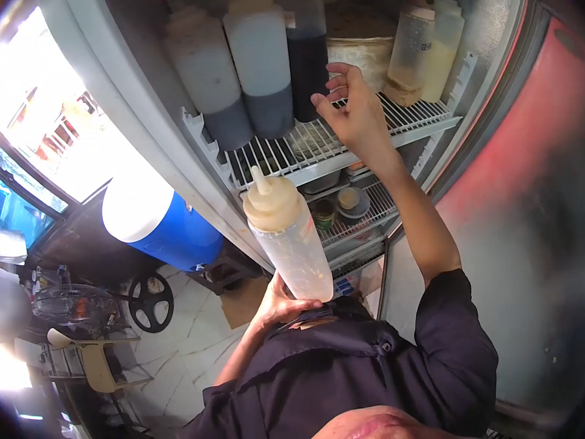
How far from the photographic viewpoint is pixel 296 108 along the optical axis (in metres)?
0.364

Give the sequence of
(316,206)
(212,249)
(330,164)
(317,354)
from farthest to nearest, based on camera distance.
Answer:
(212,249)
(316,206)
(330,164)
(317,354)

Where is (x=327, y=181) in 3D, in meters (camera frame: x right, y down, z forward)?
(0.114, -0.123, 0.716)

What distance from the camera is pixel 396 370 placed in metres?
0.184

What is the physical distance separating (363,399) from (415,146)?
2.135ft

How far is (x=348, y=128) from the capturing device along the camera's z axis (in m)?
0.233

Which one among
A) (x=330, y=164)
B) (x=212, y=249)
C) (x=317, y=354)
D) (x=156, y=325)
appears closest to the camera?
(x=317, y=354)

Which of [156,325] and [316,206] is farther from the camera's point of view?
[156,325]

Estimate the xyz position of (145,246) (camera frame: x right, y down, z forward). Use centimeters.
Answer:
(-49.2, 9.3, 63.0)

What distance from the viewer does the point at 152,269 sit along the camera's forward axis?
5.347 ft

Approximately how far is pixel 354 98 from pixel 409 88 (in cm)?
24.0

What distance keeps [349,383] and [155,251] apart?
2.415 ft

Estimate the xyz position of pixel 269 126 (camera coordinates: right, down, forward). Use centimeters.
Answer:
(-3.9, -15.8, 35.9)

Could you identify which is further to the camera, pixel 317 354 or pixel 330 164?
pixel 330 164

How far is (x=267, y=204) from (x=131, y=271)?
6.282 ft

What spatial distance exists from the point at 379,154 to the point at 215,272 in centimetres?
145.8

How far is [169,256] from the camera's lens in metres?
0.770

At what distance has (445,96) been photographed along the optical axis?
0.375 m

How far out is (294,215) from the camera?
217mm

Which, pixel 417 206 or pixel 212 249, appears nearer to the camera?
pixel 417 206

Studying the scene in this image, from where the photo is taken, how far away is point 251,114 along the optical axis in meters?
0.339

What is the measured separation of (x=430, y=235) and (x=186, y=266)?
37.47 inches

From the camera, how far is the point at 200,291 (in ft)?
4.796
